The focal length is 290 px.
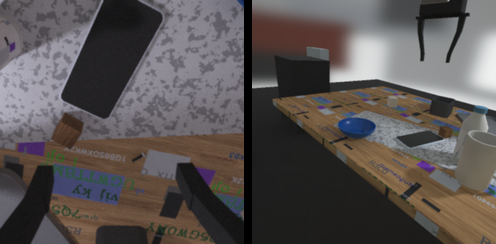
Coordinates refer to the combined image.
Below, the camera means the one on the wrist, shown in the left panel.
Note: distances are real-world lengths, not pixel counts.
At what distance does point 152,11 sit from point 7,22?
17.3 centimetres

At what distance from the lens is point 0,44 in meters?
0.287

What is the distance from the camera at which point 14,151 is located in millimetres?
435

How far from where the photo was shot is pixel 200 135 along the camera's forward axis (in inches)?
16.97

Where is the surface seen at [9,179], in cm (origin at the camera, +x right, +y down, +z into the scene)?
(-18.4, 9.4, 45.6)

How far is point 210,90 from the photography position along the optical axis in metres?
0.399

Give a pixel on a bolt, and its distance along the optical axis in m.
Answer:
(139,156), 0.439 m

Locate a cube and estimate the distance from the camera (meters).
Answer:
(68, 131), 0.385 meters

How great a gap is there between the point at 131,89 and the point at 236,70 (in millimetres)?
138

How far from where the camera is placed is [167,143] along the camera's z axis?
0.435 metres

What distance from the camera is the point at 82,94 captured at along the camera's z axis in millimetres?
387

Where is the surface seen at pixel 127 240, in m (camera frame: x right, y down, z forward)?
(0.009, 0.197, 0.482)

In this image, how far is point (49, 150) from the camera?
436 millimetres

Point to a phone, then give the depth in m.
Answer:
[110, 55], 0.364 m

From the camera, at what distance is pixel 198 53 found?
0.376m
